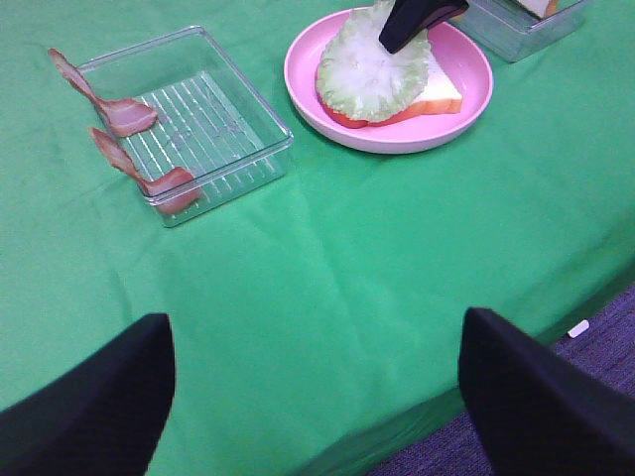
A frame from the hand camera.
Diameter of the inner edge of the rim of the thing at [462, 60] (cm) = 20.1 cm
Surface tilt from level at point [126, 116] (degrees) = 12 deg
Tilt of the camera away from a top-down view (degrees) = 33 deg
